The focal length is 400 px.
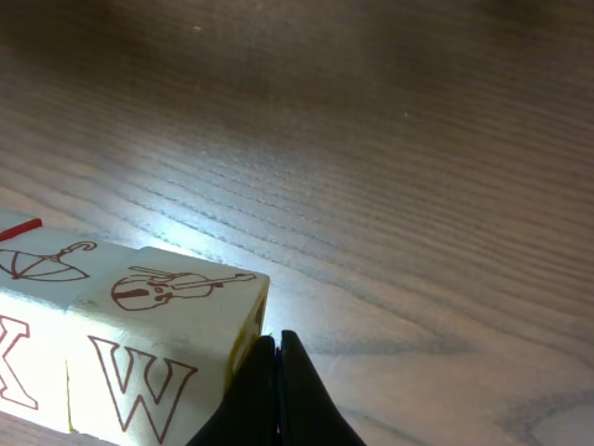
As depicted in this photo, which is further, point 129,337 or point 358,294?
point 358,294

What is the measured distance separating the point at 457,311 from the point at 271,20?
6.72 inches

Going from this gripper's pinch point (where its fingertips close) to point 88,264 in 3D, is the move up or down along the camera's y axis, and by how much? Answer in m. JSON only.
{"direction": "up", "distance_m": 0.024}

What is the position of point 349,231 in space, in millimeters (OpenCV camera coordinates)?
(26, 4, 205)

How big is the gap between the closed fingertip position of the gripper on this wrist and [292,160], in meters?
0.122

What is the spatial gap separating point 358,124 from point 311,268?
7.5cm

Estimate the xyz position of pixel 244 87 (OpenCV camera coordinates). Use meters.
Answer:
(-0.025, -0.065, 0.191)

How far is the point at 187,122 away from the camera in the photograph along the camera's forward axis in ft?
0.638

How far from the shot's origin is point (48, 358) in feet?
0.264

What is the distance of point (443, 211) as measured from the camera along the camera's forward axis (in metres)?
0.203

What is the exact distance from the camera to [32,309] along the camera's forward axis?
7.8 cm

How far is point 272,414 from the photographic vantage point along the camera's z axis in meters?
0.063

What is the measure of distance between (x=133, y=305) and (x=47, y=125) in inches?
6.35

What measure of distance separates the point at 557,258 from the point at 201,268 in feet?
0.607

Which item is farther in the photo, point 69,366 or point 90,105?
point 90,105

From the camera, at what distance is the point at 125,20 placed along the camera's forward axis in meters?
0.185

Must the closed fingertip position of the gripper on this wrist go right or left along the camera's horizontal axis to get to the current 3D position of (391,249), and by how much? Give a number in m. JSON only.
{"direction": "right", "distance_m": 0.055}

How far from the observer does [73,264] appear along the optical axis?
0.094m

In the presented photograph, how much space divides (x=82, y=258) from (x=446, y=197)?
16.5 centimetres

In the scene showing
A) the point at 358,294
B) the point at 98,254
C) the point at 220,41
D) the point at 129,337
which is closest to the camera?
the point at 129,337

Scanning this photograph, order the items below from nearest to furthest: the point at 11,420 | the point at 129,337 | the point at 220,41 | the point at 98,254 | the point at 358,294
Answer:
the point at 129,337
the point at 98,254
the point at 220,41
the point at 358,294
the point at 11,420

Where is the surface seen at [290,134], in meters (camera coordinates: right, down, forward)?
(-0.004, -0.043, 0.195)

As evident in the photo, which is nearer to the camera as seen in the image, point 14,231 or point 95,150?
point 14,231

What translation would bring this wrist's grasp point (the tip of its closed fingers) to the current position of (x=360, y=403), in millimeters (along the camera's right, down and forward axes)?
(43, 65, 131)

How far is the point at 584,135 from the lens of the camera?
0.639 feet

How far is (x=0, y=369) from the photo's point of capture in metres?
0.084

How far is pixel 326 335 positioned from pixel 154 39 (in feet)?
0.568
